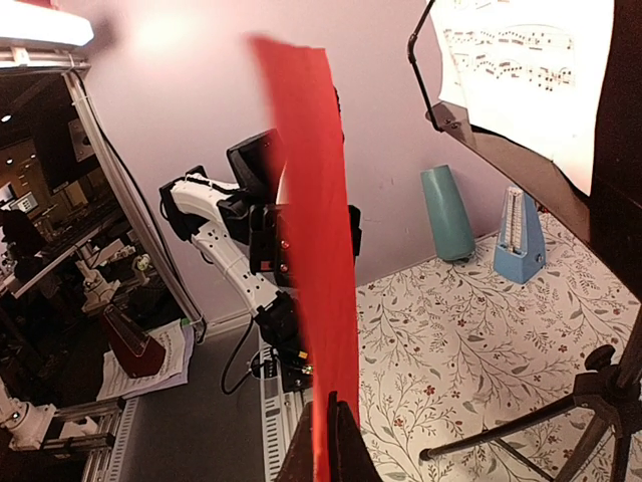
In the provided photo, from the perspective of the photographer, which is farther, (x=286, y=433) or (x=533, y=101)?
(x=286, y=433)

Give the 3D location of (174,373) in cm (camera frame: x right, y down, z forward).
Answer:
(-36.0, 32.4, 73.3)

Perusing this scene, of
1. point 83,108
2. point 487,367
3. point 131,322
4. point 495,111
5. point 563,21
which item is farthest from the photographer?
point 131,322

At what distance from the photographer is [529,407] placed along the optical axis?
0.41 meters

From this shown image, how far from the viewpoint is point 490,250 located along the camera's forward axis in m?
0.77

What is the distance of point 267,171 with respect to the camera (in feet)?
1.14

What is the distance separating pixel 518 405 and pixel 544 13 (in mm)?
519

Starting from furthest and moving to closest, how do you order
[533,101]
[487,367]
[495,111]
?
1. [487,367]
2. [495,111]
3. [533,101]

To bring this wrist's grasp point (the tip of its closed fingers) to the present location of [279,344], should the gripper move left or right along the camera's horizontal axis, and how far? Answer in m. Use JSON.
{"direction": "left", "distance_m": 0.083}

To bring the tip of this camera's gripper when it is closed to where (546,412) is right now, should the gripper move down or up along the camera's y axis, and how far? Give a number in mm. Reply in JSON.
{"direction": "down", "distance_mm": 92}

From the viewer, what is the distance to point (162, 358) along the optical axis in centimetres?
78.9

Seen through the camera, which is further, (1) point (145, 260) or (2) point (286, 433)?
(1) point (145, 260)

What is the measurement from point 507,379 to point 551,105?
0.49 meters

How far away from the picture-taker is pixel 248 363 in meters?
0.71

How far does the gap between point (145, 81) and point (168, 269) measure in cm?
44.1

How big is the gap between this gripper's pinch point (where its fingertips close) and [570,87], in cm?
16.0

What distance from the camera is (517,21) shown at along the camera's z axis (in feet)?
0.44

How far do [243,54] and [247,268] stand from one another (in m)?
0.43

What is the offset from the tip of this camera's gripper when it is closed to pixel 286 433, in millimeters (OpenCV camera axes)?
(-64, 282, 431)

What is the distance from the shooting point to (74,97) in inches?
22.01

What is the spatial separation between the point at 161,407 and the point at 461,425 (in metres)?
0.62

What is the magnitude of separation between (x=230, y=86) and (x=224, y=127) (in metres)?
0.09

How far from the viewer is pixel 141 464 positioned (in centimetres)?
51.5

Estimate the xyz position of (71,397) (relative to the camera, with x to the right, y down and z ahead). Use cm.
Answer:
(-200.7, 126.2, 202.3)

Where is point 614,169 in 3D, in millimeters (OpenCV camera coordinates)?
(112, -27, 96)

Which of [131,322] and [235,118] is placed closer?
[235,118]

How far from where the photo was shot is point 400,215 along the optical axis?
32.75 inches
